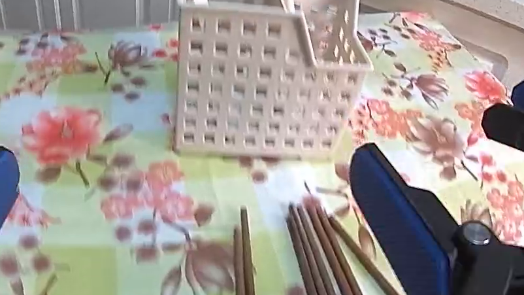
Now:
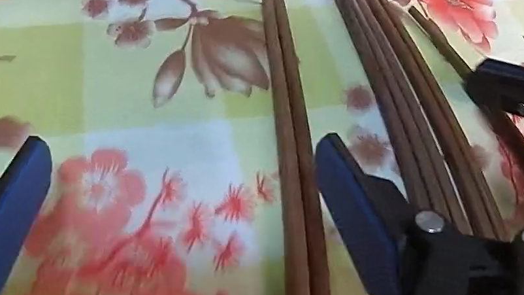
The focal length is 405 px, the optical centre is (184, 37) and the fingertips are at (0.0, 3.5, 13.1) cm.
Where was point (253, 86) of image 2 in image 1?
[224, 289]
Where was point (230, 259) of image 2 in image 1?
out of view
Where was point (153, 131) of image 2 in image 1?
out of view
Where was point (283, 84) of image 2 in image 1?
[243, 289]
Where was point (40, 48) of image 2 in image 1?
[87, 263]
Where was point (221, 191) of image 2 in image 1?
out of view
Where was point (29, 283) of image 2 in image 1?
out of view
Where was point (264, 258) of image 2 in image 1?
out of view
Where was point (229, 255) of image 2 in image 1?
out of view
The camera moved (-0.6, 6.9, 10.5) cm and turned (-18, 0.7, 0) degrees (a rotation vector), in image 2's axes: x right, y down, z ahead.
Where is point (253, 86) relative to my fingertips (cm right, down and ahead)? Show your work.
In image 1: (224, 289)
Lens distortion: too large to triangulate
Depth by eye ≈ 17.0 cm
Right of the camera = (x - centre x) · depth / focal length = (253 - 184) · 17.0 / 405 = 2.9 cm
Down from the camera = (y - centre y) · depth / focal length = (86 - 37) · 17.0 / 405 = 2.1 cm
From the fingertips = (right, down, depth) - fingertips = (2.9, 2.1, 17.0) - (0.0, 3.5, 13.1) = (2.9, -1.4, 3.9) cm
Would the fingertips close on that exact spot? no
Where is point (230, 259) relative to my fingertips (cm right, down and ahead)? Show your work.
In image 1: out of view, so can't triangulate
Depth by eye ≈ 12.3 cm
Right of the camera ≈ 1.6 cm
Down from the camera ≈ 7.6 cm
From the fingertips = (right, down, depth) - fingertips = (1.6, 7.6, 12.3) - (0.0, 3.5, 13.1) = (1.6, 4.1, -0.8) cm
Would the fingertips close on that exact spot? no
